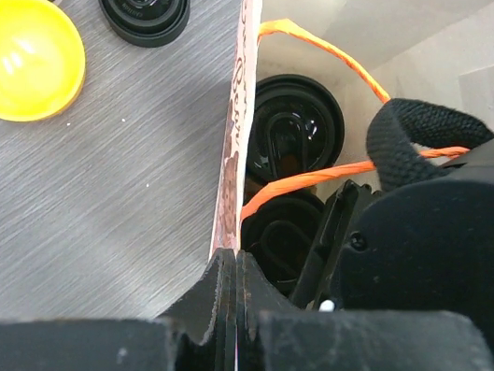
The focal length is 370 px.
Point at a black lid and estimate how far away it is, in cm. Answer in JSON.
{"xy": [147, 16], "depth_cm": 35.1}
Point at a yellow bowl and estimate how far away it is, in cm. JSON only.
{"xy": [14, 50], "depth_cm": 34.3}
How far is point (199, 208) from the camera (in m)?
0.404
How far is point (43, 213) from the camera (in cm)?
37.9
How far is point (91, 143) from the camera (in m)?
0.384
